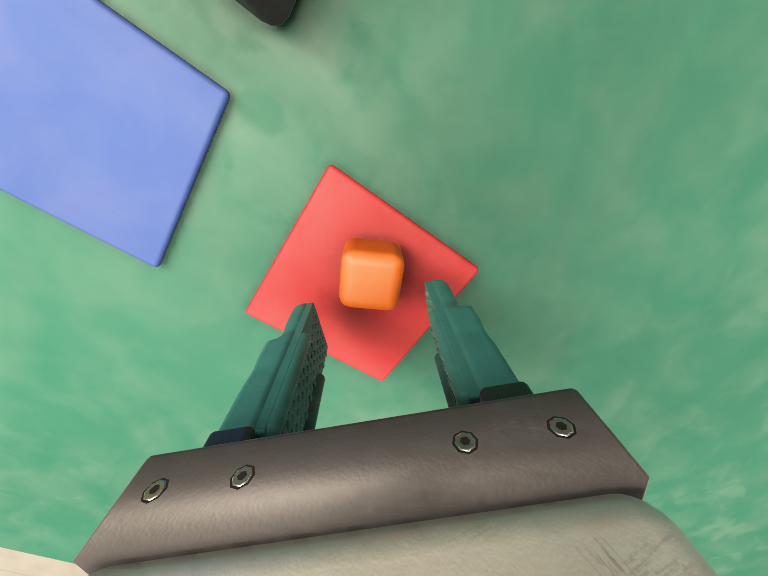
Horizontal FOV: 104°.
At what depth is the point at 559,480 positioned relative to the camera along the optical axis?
0.155 ft

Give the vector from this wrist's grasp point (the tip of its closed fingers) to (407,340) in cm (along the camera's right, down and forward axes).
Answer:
(2.0, 1.9, 3.8)

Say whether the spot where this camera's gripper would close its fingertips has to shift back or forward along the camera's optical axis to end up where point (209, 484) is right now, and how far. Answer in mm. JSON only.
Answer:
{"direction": "back", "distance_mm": 95}

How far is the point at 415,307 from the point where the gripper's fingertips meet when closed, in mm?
37

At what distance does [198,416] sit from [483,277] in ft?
0.724

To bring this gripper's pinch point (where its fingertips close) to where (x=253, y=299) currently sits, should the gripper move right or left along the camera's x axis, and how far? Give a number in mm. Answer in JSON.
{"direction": "left", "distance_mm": 71}

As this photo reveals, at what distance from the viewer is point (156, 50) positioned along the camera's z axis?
0.123 m

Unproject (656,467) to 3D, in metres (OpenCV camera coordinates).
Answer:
(0.242, 0.159, 0.266)

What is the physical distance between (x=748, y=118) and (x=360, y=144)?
0.192 m

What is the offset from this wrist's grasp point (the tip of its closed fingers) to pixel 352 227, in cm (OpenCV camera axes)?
(-1.2, -4.6, 0.5)

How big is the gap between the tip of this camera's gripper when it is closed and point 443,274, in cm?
4.9

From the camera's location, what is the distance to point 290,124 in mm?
141

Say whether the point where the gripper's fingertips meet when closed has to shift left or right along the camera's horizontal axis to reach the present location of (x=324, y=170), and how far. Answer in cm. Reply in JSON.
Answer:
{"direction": "left", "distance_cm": 2.5}

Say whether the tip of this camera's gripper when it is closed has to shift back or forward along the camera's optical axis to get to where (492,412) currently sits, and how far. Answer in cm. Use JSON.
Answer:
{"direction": "back", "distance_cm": 9.2}

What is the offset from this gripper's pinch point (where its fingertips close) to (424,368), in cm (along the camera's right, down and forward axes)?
(3.3, 4.1, 5.4)

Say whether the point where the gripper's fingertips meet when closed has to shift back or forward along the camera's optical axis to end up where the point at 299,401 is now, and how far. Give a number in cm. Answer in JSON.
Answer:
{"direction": "back", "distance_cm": 4.6}

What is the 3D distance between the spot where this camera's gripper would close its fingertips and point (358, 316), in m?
0.031

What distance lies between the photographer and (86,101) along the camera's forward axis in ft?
0.426

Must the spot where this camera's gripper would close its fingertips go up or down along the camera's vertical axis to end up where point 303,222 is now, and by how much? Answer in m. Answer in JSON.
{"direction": "up", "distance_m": 0.048}

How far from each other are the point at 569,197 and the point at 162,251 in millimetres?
220
